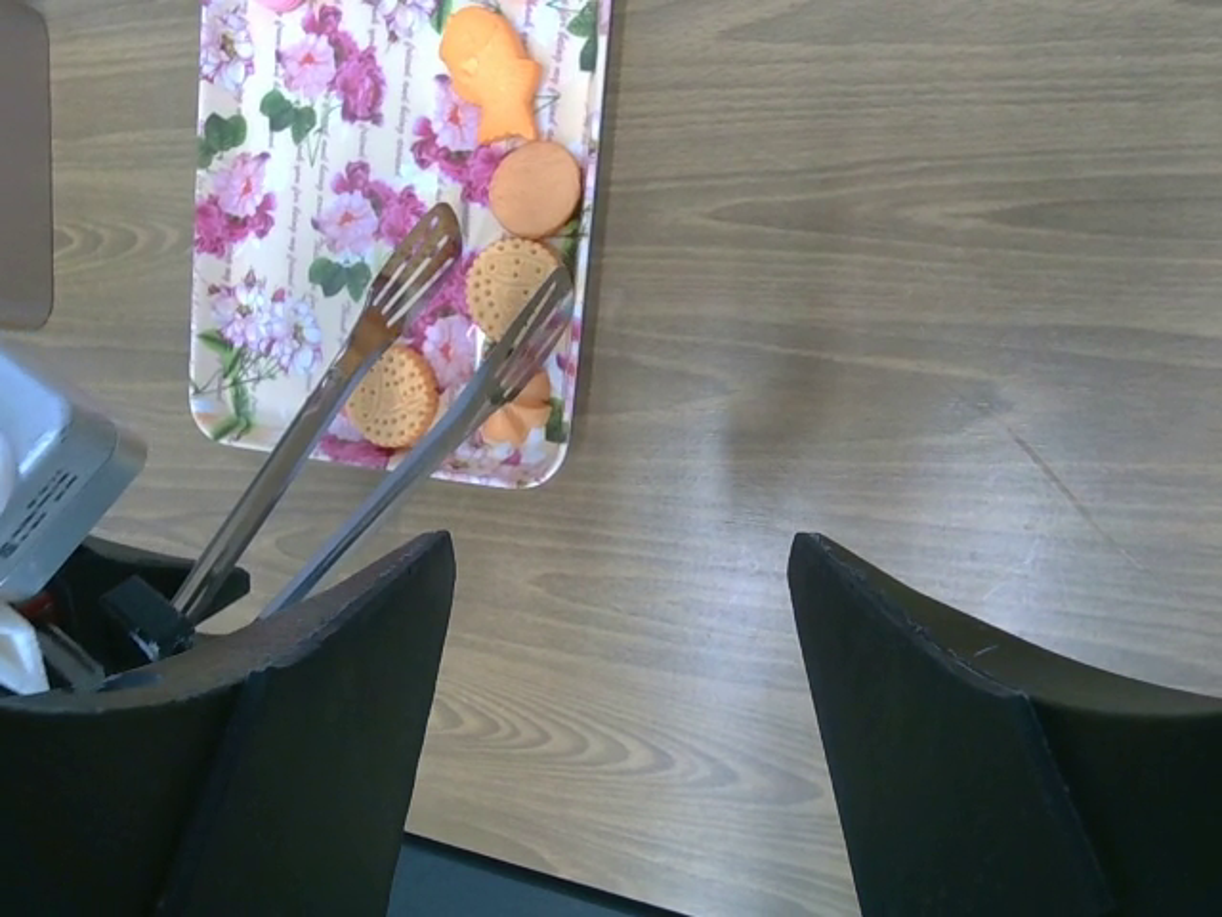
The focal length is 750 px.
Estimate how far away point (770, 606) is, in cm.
31.9
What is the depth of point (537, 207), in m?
0.319
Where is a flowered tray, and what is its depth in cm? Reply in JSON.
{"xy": [337, 132], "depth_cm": 35.8}
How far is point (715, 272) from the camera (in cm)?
31.2
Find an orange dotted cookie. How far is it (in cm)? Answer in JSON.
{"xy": [510, 268], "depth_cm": 32.5}
